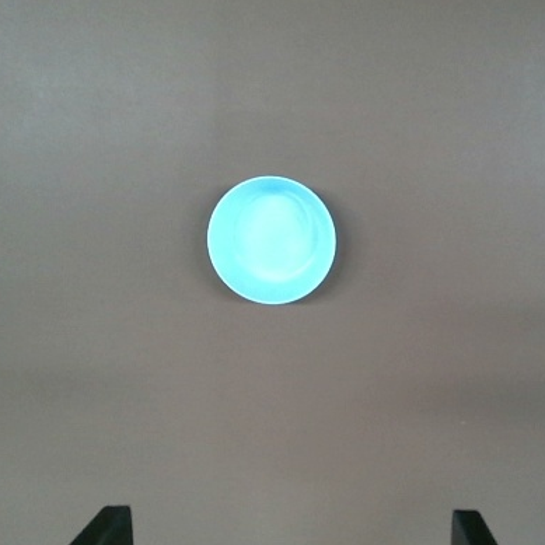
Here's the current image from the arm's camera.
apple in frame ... no
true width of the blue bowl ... 0.124 metres
